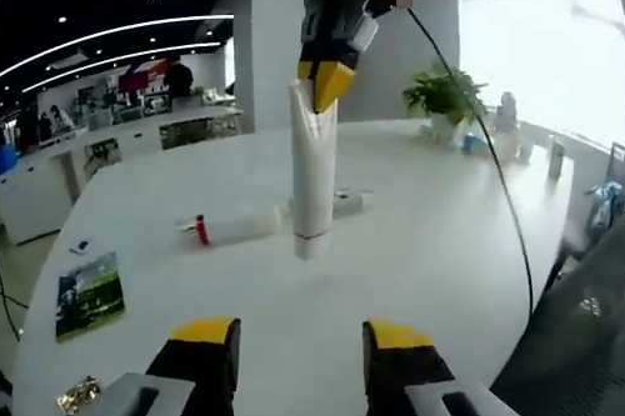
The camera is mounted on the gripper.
1. I need to know which is nearer the camera, the potted plant near (448, 99) or the long white squeeze tube near (314, 130). Format: JSON
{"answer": "long white squeeze tube"}
2. is the long white squeeze tube near (314, 130) thinner than 9.2 centimetres across
Format: JSON
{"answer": true}
3. Length of the straight line joining the potted plant near (448, 99) and the long white squeeze tube near (314, 130) in cm? Format: JSON
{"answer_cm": 92.9}
